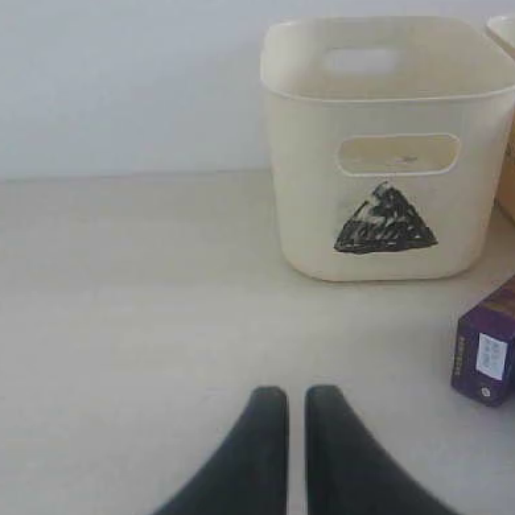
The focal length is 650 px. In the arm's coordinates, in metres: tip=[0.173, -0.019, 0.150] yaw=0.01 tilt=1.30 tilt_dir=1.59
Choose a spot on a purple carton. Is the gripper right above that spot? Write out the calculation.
Purple carton: pixel (506, 333)
Spot straight below the gripper: below the image
Offset right in the image ≈ 0.111 m
Offset up in the image ≈ 0.195 m
Image right, in the arm's axes = (cos(yaw), sin(yaw)) = (cos(0.01), sin(0.01)) = (1.000, 0.010)
Image up, in the arm's axes = (-sin(yaw), cos(yaw)) = (-0.010, 1.000)
Move = offset right × image right + offset up × image up = 0.111 × (1.000, 0.010) + 0.195 × (-0.010, 1.000) = (0.109, 0.196) m
New position = tip + move = (0.173, -0.019) + (0.109, 0.196) = (0.282, 0.177) m
Length of the move = √(0.109² + 0.196²) = 0.224 m
Lined up (within 0.02 m)? 0.224 ≥ 0.02, so no
